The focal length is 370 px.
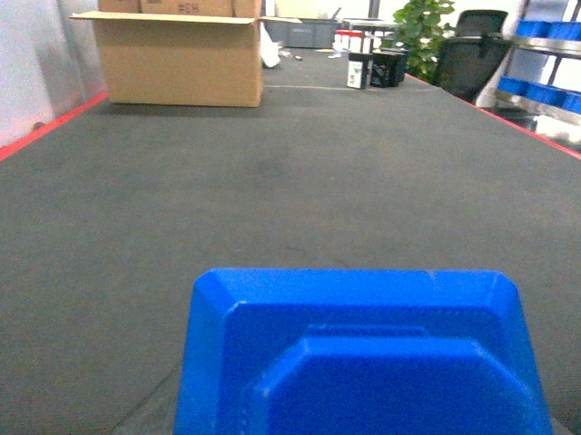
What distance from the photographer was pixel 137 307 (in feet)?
1.296

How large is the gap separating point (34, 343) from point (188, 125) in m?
0.721

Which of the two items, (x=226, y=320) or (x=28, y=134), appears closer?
(x=226, y=320)

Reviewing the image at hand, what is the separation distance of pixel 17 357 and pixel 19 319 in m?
0.053

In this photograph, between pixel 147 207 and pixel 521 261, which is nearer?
pixel 521 261

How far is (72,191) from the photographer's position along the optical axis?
24.45 inches

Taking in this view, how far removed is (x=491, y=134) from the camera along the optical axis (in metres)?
1.018

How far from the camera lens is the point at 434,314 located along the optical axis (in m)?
0.072

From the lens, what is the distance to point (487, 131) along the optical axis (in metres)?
1.043

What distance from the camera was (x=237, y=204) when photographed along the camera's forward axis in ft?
1.975

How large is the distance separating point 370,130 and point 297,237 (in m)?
0.590

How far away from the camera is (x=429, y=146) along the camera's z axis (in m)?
0.907

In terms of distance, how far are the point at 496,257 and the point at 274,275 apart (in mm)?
499

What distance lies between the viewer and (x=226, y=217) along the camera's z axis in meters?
0.565

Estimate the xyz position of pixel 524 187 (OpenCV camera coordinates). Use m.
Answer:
(0.440, -0.078, 0.717)

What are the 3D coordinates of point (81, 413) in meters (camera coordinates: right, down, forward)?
(-0.179, 0.154, 0.299)

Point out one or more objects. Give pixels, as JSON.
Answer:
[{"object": "open cardboard box", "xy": [176, 59]}]

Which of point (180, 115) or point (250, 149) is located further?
point (180, 115)
